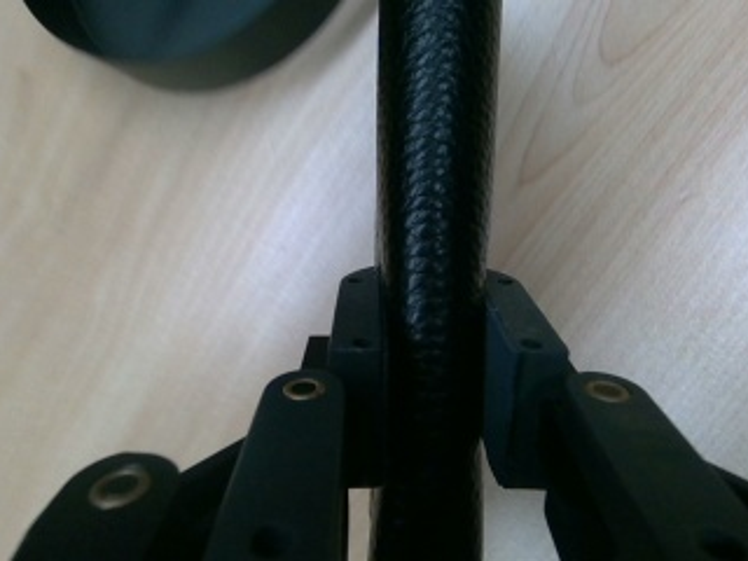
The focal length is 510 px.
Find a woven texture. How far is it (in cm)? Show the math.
Location: (438, 176)
Edges: (382, 280), (482, 280)
Span in pixels = 482 - 382 = 100 px
Actual span ~ 1.8 cm
Distance = focal length * actual span / span in pixels = 510 * 1.8 / 100 = 9.2 cm
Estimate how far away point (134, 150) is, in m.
0.22
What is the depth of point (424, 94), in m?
0.09
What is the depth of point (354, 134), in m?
0.19
